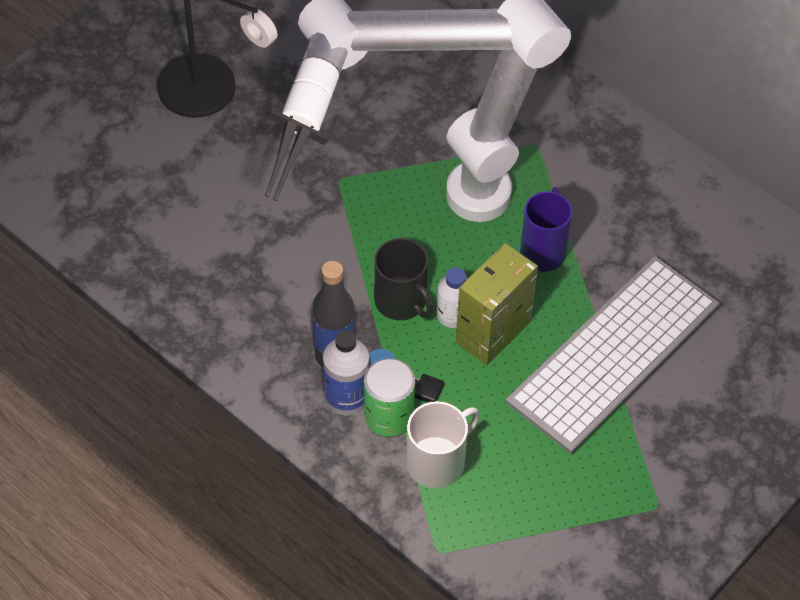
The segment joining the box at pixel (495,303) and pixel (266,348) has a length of 0.4 metres.
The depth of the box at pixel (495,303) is 2.9 metres.
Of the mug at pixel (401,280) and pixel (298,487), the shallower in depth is the mug at pixel (401,280).
